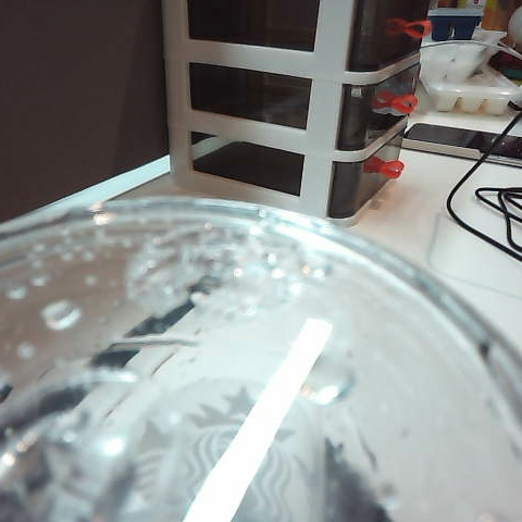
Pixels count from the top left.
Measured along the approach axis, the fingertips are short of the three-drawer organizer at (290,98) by 28.2 centimeters.
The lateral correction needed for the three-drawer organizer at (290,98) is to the right.
